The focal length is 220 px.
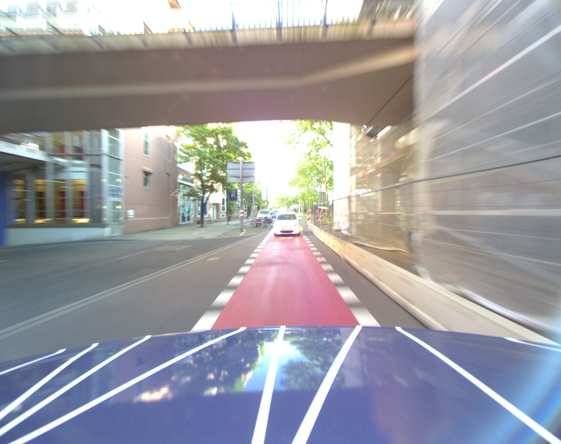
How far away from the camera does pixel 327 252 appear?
28.0 ft

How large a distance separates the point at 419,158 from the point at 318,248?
5.89 m

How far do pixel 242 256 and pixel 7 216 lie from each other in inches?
637

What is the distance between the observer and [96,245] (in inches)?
495

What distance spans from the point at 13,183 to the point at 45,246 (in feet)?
15.4

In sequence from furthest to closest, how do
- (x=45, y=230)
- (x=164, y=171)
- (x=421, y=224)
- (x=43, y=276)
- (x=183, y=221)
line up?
(x=183, y=221) > (x=164, y=171) > (x=45, y=230) > (x=43, y=276) > (x=421, y=224)

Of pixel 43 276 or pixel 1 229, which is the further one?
pixel 1 229

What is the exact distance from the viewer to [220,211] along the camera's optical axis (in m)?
34.8

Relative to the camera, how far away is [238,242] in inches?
487

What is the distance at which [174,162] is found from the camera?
856 inches

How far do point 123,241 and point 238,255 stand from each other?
8682 mm

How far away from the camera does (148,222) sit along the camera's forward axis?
17899mm

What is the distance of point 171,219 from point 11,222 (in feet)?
31.9

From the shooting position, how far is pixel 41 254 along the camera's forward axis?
1020 centimetres

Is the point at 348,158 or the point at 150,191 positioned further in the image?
the point at 150,191

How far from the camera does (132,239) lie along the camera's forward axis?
14193 millimetres

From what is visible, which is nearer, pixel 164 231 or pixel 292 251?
pixel 292 251

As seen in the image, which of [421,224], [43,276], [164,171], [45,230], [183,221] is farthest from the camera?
[183,221]

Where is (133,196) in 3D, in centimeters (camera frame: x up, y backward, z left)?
(182, -1617, 1055)

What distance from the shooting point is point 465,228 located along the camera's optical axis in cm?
343

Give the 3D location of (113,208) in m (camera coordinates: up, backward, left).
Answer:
(1.01, -17.06, 12.55)

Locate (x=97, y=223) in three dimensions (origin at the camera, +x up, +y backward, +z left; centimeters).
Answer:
(-9, -1543, 1243)

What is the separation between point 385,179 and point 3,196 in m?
22.3
